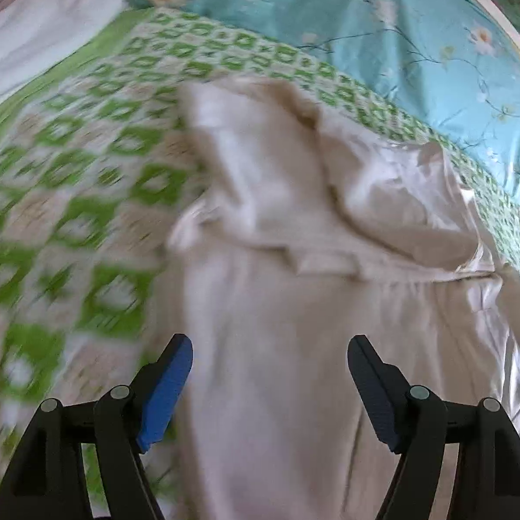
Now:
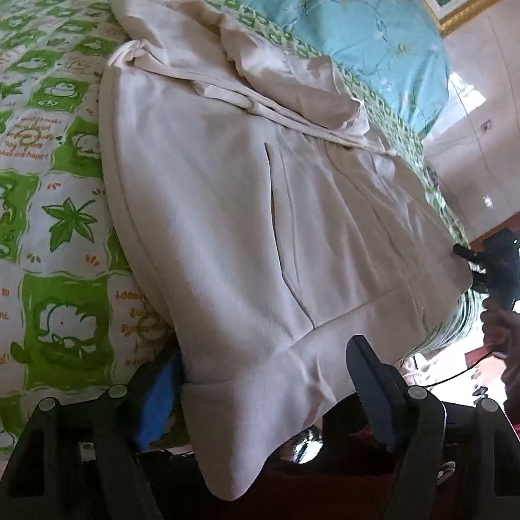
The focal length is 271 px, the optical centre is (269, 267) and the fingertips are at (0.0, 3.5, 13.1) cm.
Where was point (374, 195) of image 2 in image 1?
[475, 353]
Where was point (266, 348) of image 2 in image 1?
out of view
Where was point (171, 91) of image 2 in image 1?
[257, 275]
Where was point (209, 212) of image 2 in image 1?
[283, 476]
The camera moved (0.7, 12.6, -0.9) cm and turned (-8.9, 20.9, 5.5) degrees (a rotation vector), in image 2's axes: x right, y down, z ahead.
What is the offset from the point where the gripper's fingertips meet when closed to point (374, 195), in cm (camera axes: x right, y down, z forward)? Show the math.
In image 1: (475, 353)
Lens distortion: too large to triangulate
Estimated depth ≈ 30.6 cm
Right of the camera ≈ 12.8 cm
Down from the camera ≈ -8.9 cm
From the fingertips = (right, down, depth) - fingertips = (12.8, -8.9, 30.6) - (0.0, 3.5, 13.1) = (12.8, -12.4, 17.5) cm
Between the fingers? no
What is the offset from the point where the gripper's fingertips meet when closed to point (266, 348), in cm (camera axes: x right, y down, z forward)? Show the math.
In image 1: out of view, so can't triangulate
Estimated depth ≈ 11.9 cm
Right of the camera = (x - centre x) · depth / focal length = (266 - 269) · 11.9 / 271 = -0.1 cm
Down from the camera = (y - centre y) · depth / focal length = (348 - 267) · 11.9 / 271 = 3.6 cm
From the fingertips = (right, down, depth) - fingertips = (-0.1, 3.6, 11.9) - (0.0, 3.5, 13.1) = (-0.1, 0.1, -1.2) cm
Between the fingers? yes
